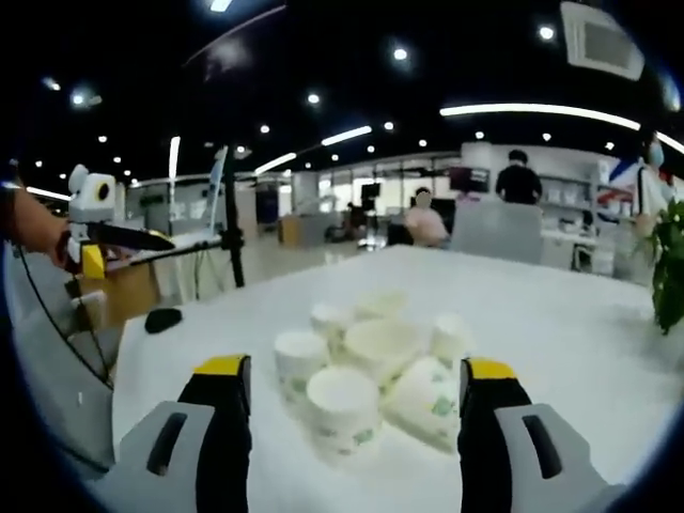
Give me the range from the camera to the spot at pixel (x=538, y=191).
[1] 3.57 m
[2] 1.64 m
[2]
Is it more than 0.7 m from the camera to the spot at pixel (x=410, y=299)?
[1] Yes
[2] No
[2]
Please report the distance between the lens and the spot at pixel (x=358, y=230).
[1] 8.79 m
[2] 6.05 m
[2]
